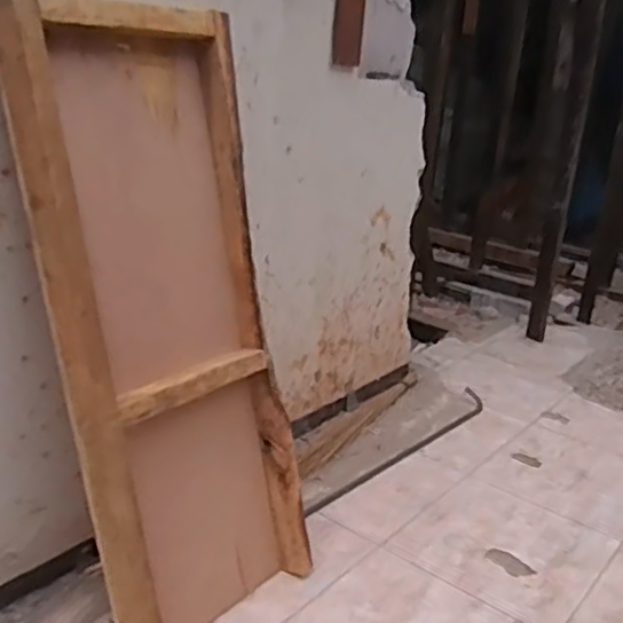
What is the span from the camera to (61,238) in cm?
104.7

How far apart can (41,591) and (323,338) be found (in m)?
0.925

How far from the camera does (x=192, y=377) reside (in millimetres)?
1242

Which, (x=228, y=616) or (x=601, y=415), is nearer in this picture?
(x=228, y=616)

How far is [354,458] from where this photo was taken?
1931 millimetres

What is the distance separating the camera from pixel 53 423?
1.308 m

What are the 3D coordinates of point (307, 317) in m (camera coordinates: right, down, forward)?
(-0.010, 0.017, 1.931)

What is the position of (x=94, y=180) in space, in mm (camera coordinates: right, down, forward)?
(-347, -210, 1190)

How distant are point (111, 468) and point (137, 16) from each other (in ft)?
2.302

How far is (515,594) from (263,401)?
0.644 meters

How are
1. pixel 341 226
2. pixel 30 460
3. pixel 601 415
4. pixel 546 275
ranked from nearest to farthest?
pixel 30 460 → pixel 341 226 → pixel 601 415 → pixel 546 275

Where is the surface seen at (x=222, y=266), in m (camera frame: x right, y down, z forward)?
(-0.165, -0.084, 1.364)

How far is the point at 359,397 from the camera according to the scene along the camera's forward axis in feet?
7.277

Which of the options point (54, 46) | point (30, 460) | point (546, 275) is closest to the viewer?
point (54, 46)

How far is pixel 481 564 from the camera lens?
59.86 inches

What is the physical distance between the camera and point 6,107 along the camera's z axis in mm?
1064

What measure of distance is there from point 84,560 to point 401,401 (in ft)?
3.594

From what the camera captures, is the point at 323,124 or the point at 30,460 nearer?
the point at 30,460

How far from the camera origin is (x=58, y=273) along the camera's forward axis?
1.058 metres

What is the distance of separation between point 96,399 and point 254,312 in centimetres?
37.1

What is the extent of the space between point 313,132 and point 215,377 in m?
0.707

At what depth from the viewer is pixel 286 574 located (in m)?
1.459
